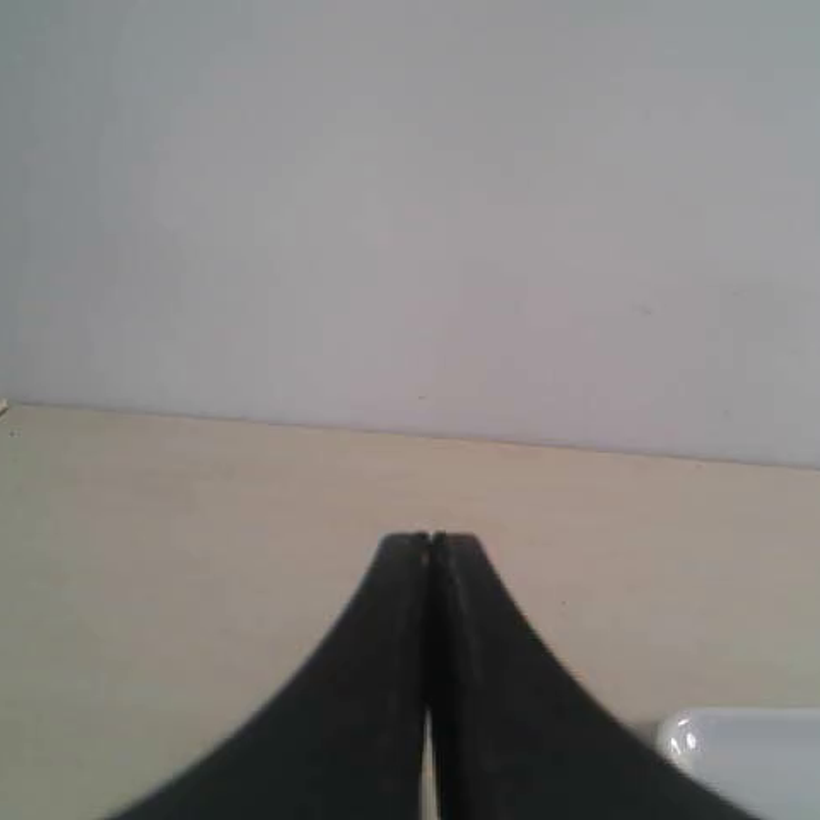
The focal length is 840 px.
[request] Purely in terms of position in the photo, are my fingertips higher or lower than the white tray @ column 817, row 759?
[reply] higher
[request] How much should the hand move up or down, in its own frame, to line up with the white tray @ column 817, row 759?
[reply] 25.1 cm down
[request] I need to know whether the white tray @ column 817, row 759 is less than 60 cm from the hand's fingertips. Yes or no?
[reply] yes
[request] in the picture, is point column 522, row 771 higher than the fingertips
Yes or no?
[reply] no
